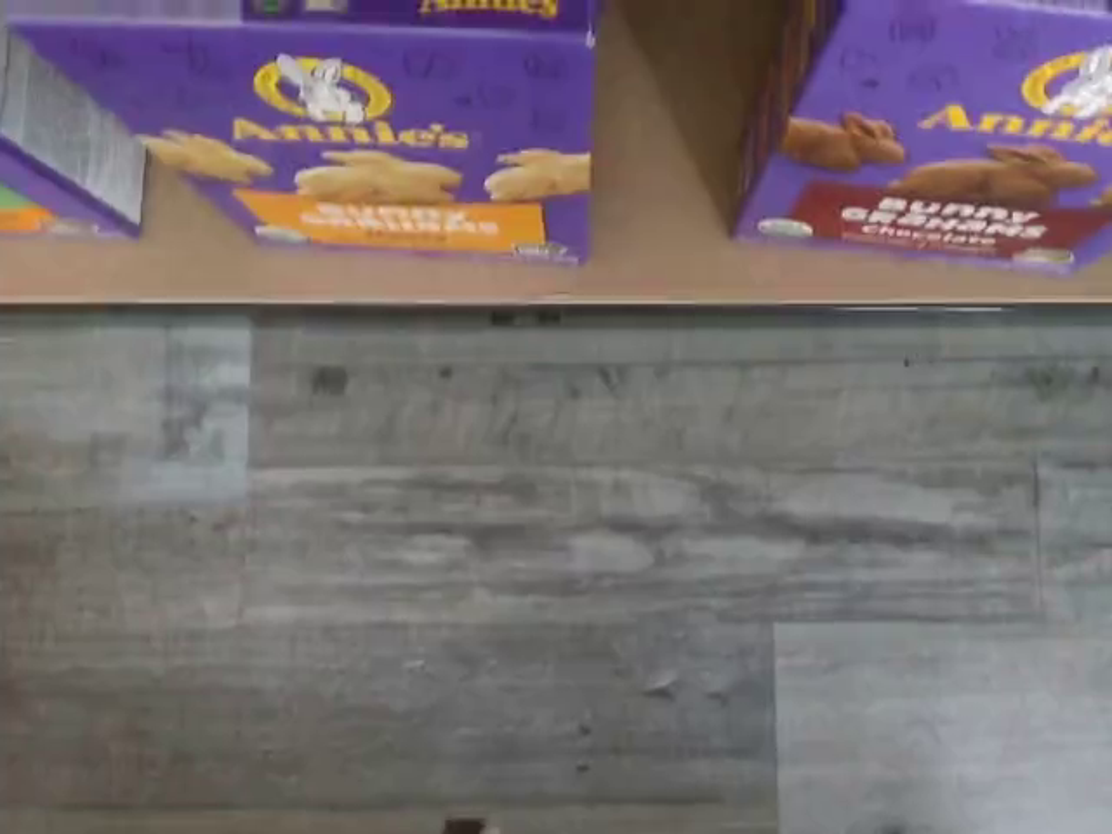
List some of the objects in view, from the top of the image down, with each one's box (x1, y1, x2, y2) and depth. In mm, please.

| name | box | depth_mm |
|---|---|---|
| purple cracker box | [9, 0, 599, 264] | 288 |
| purple cracker box | [738, 0, 1112, 273] | 300 |
| purple cracker box | [0, 2, 146, 238] | 373 |

